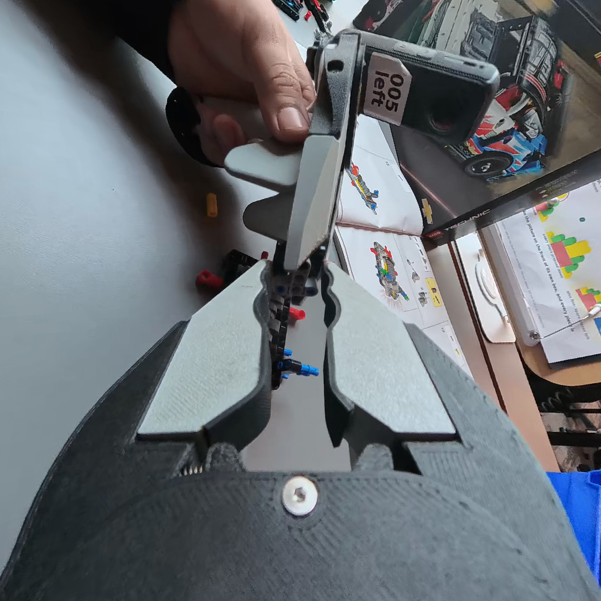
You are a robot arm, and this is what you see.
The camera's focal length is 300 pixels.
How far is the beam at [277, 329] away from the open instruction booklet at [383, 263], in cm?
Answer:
Somewhere around 20.1 centimetres.
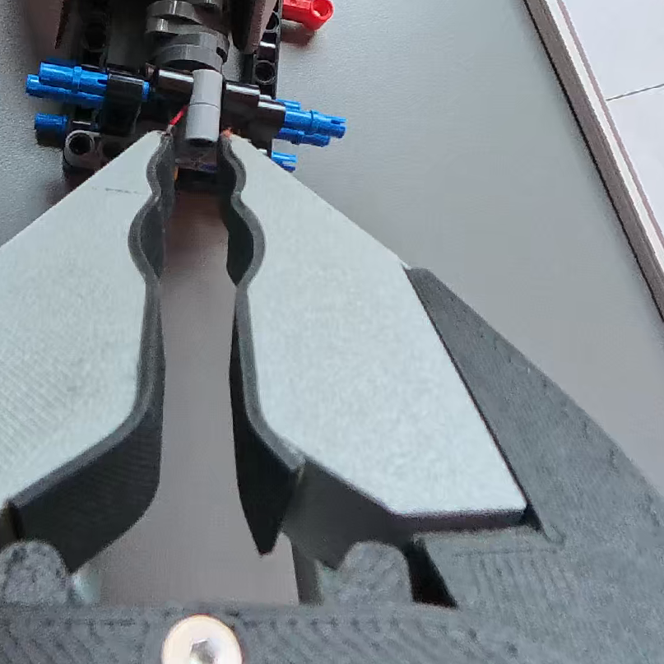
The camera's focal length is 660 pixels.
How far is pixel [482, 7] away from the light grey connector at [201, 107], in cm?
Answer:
Somewhere around 13.4 centimetres.
